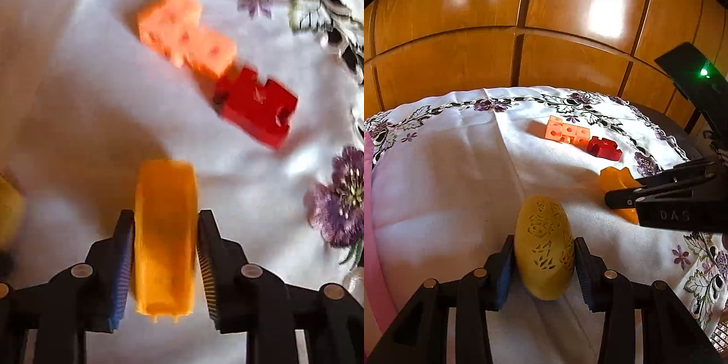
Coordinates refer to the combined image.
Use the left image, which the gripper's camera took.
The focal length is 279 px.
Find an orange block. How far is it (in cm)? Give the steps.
Location: (165, 234)
Opposite edges: (133, 238), (196, 240)
Apparent span = √((196 − 133)² + (240 − 238)²) = 63 px
Real span ≈ 2.4 cm
Distance from the camera = focal length × real span / apparent span = 279 × 2.4 / 63 = 10.6 cm
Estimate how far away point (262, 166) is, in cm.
14.0
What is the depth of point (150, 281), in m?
0.099
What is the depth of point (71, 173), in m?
0.141
